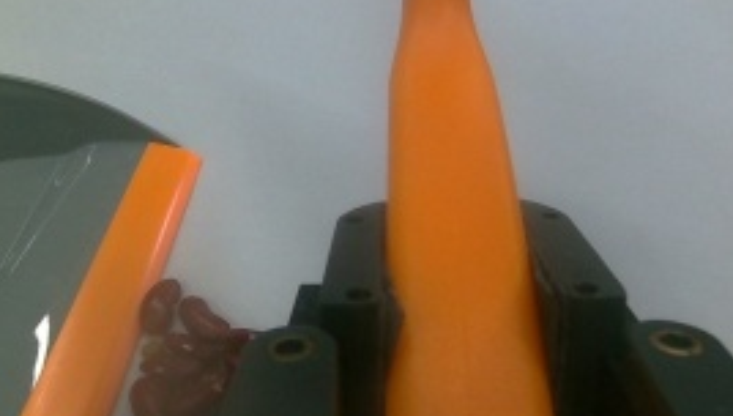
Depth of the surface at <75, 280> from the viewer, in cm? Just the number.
16.6
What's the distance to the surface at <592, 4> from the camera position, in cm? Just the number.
26.6
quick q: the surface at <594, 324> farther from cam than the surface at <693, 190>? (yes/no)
no
